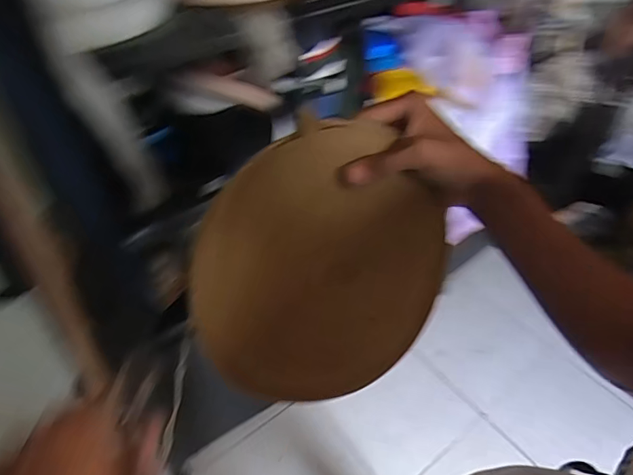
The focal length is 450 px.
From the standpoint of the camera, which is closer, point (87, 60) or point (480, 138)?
point (87, 60)

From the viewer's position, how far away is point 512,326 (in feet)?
5.27

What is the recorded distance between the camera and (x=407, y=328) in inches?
15.96

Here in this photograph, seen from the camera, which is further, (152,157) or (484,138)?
(484,138)

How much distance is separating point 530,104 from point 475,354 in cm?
83.9

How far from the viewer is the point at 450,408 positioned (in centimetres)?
147.0

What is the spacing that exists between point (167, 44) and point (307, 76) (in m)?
0.26

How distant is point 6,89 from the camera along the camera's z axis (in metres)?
0.43

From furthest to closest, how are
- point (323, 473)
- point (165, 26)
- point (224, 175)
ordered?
point (323, 473), point (224, 175), point (165, 26)

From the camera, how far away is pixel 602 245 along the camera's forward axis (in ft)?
6.42

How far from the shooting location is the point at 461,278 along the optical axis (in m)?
1.62

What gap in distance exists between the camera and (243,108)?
68.2cm

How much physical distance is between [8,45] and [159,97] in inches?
8.64

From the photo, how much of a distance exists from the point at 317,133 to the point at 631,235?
2036mm

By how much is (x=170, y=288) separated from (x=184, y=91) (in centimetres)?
35.4

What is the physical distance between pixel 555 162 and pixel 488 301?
68.0 centimetres

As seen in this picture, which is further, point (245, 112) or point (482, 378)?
point (482, 378)

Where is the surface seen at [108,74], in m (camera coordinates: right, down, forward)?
(-0.244, -0.192, 0.521)

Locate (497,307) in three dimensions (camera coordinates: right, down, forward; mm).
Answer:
(637, 247, 1614)

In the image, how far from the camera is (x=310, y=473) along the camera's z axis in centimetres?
128.8

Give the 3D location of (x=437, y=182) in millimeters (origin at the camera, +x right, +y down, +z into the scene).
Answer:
(94, -43, 357)

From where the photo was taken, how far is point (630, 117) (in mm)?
1760

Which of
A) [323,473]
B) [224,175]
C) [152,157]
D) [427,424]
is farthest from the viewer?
[427,424]
